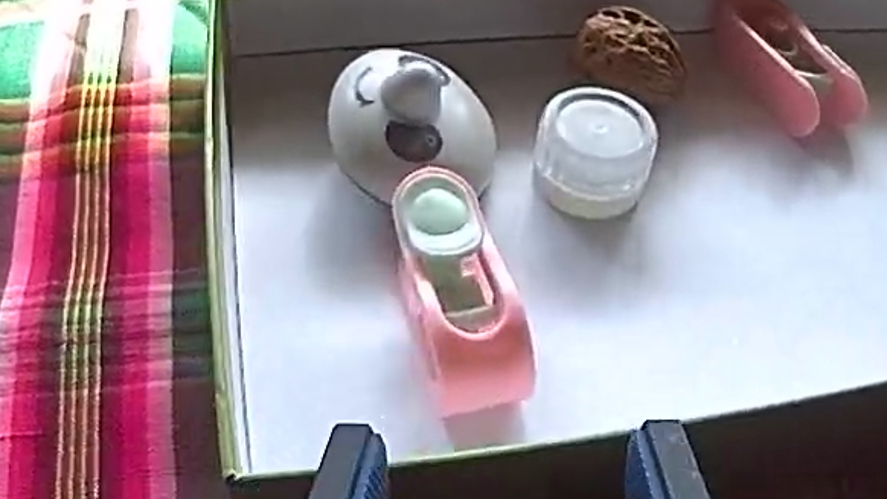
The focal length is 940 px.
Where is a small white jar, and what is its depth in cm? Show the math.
Position in the image: (596, 151)
Endpoints: (579, 220), (608, 89)
Span in pixels = √((608 − 579)² + (220 − 89)²) = 134 px
Physical span ≈ 3.2 cm
Distance from the camera = focal length × physical span / span in pixels = 940 × 3.2 / 134 = 22.4 cm
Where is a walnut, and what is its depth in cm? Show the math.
Position in the image: (630, 48)
Endpoints: (578, 32), (686, 70)
Span in pixels = √((686 − 578)² + (70 − 32)²) = 114 px
Physical span ≈ 2.9 cm
Distance from the camera = focal length × physical span / span in pixels = 940 × 2.9 / 114 = 23.9 cm
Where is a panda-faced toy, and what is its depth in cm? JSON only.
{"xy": [409, 121], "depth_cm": 20.1}
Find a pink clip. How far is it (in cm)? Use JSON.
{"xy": [787, 60], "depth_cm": 24.9}
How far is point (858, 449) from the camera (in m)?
0.165
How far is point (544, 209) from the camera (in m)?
0.217
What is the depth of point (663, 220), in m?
0.219
